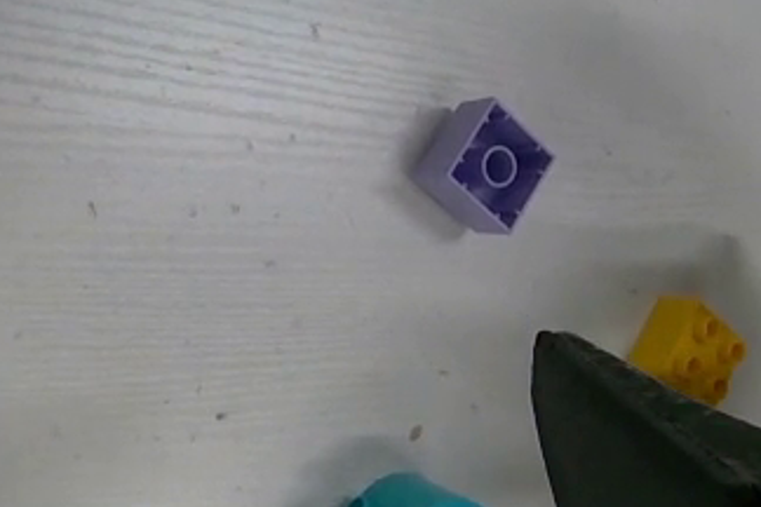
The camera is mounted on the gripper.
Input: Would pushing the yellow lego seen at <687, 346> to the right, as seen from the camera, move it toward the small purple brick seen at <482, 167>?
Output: no
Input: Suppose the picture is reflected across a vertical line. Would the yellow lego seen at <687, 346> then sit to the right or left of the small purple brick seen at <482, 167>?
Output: left
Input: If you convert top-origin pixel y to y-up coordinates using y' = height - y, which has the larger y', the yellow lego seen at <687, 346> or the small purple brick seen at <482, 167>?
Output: the small purple brick
